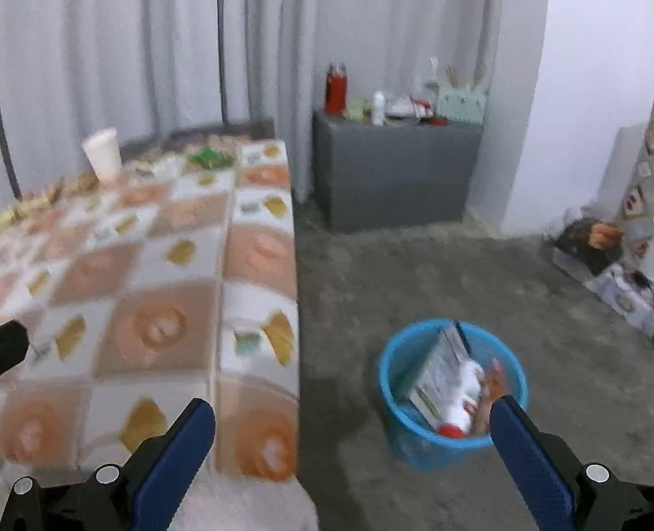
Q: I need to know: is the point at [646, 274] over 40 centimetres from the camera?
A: yes
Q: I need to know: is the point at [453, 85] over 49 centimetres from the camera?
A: yes
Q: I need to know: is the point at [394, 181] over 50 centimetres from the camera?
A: yes
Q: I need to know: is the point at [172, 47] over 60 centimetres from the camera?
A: yes
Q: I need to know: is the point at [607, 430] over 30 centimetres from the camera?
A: yes
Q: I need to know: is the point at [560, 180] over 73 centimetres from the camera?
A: yes
